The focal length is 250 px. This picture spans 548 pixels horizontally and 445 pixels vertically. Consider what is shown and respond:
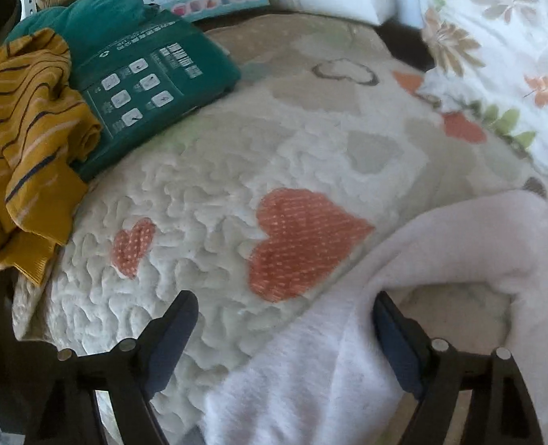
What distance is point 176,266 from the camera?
0.511ft

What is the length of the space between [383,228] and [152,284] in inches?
6.70

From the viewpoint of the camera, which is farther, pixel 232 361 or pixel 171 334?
pixel 232 361

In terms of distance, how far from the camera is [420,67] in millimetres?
375

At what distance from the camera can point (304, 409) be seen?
3.97 inches

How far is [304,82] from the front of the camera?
0.983 feet

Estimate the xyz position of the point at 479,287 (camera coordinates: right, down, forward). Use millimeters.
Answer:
(168, 53, 144)

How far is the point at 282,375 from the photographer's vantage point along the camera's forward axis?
0.11m

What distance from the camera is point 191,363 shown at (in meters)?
0.12

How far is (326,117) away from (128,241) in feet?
0.76

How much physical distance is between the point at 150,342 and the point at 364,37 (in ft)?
2.13

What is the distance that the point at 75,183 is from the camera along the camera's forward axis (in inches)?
6.94

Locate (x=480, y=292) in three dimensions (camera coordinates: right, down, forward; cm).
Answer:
(16.6, 5.6, 14.2)

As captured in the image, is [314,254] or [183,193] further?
[183,193]

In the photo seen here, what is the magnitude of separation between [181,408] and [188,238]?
0.12m

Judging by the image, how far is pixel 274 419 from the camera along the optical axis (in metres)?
0.10

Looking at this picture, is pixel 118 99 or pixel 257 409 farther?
pixel 118 99

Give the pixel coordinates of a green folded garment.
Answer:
(92,19)
